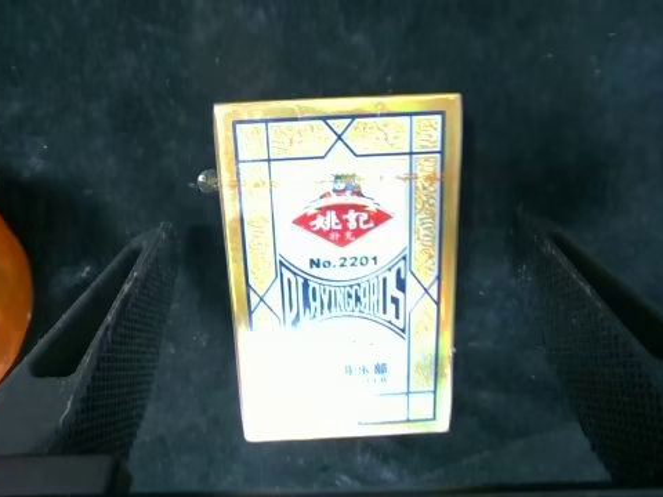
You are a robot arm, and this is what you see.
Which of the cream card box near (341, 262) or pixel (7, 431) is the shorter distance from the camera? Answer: Pixel (7, 431).
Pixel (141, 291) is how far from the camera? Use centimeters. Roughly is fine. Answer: 10 centimetres.
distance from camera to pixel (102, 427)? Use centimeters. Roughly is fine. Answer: 8 centimetres.
